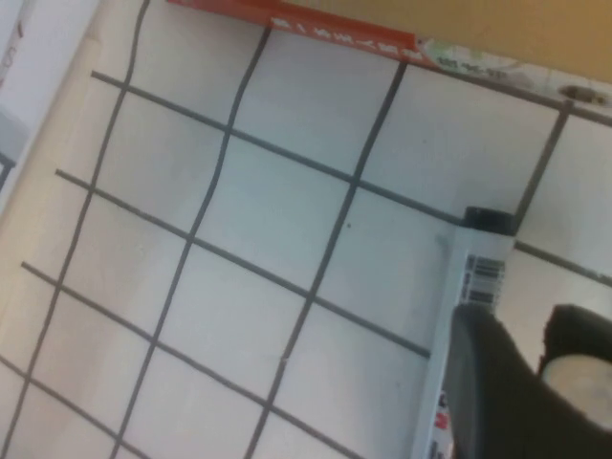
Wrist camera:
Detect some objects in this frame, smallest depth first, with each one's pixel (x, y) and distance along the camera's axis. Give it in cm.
- cardboard box: [572, 36]; 14.1 cm
- cardboard box: [456, 37]; 15.2 cm

